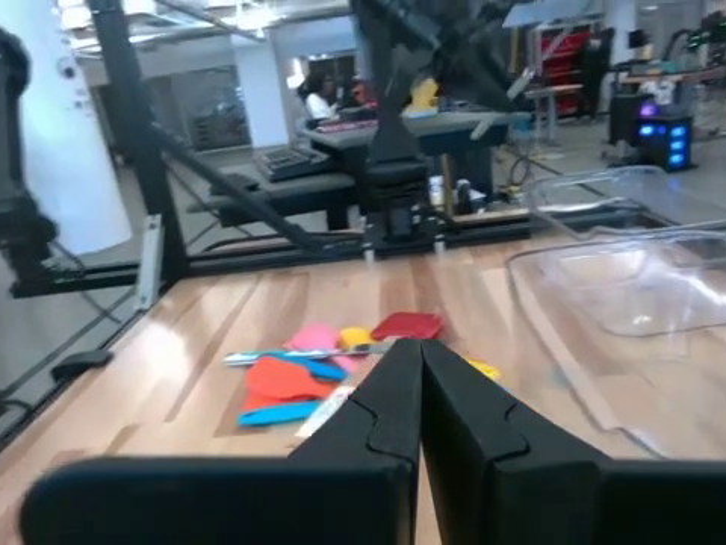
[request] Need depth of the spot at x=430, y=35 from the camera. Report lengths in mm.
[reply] 478 millimeters
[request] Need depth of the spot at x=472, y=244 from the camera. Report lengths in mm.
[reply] 758 millimeters
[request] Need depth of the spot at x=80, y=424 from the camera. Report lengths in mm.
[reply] 441 millimeters
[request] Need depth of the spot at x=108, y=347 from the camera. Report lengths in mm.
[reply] 585 millimeters
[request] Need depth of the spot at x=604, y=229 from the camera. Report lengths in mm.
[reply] 740 millimeters
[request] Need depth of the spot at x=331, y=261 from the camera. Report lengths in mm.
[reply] 781 millimeters
